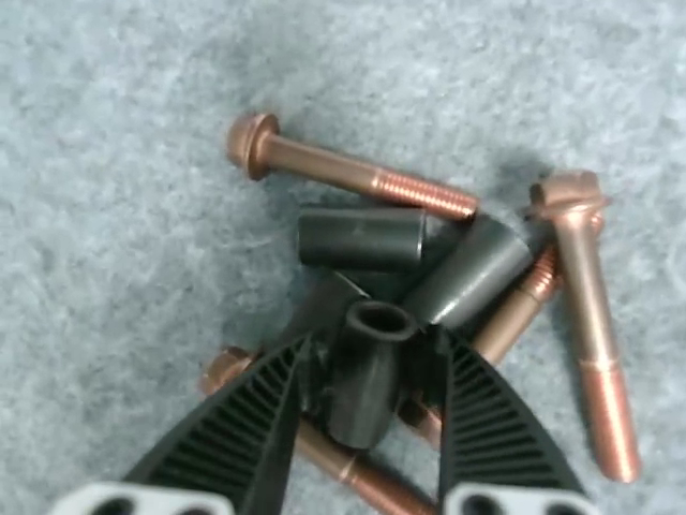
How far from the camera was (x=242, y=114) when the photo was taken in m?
0.153

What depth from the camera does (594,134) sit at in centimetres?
13.3

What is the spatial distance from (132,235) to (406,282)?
0.088 metres

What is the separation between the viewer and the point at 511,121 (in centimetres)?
13.8

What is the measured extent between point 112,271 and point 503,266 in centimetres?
11.8

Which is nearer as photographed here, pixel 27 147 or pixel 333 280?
pixel 333 280

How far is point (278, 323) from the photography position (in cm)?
14.1

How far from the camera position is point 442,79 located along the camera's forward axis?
0.470 feet

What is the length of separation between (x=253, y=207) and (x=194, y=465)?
0.083m

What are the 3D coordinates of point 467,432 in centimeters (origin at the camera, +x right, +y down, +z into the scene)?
(2.1, 3.2, 9.0)

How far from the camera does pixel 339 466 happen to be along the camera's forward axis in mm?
125

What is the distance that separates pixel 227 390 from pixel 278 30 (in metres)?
0.114

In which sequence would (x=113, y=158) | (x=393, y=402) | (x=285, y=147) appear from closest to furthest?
1. (x=393, y=402)
2. (x=285, y=147)
3. (x=113, y=158)

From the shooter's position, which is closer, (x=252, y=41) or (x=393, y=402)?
(x=393, y=402)

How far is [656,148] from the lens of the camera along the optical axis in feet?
0.427

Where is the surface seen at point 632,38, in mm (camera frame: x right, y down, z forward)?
(78, -62, 135)

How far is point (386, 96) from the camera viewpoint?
146 millimetres

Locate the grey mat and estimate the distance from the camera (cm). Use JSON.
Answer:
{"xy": [108, 87], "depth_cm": 16.3}
